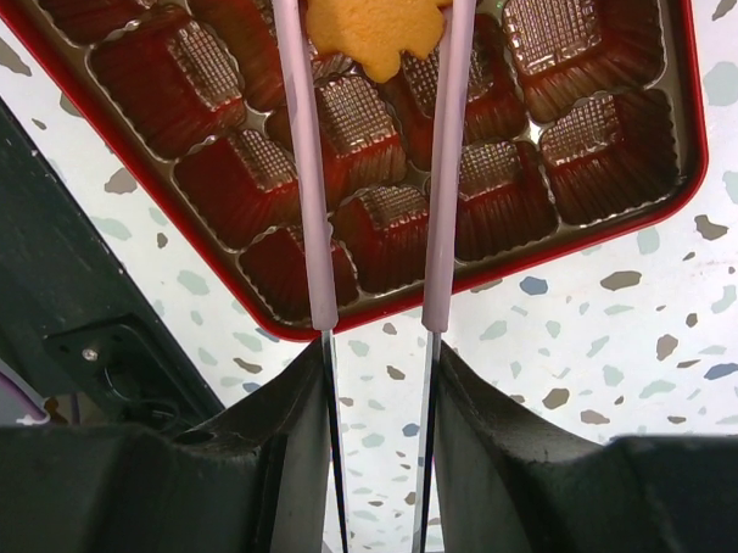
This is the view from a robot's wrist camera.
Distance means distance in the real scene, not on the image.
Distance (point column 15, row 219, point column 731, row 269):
37.9 cm
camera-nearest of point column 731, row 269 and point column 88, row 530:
point column 88, row 530
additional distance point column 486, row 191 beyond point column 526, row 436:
14.7 cm
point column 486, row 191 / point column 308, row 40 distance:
11.9 cm
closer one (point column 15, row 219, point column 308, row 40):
point column 308, row 40
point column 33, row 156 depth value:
24.0 cm
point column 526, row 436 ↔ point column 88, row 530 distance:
6.3 cm
